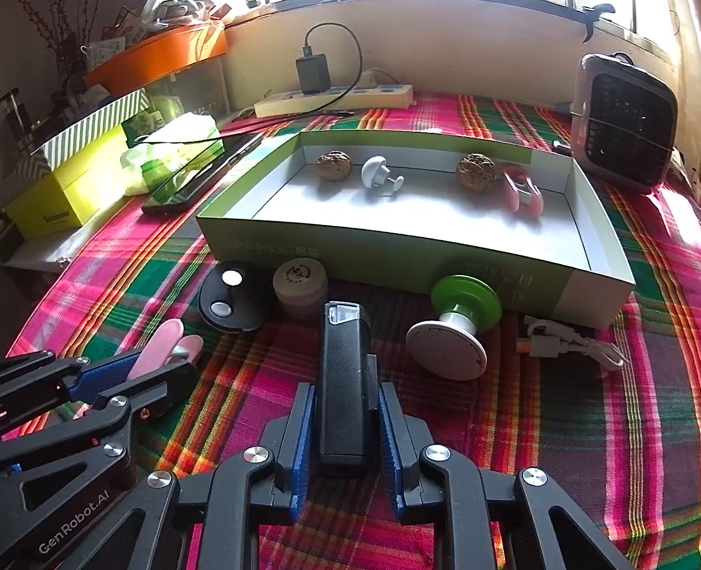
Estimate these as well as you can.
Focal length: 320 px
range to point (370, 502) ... 10 cm
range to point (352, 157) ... 27 cm
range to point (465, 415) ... 12 cm
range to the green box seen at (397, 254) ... 14 cm
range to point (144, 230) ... 26 cm
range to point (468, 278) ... 12 cm
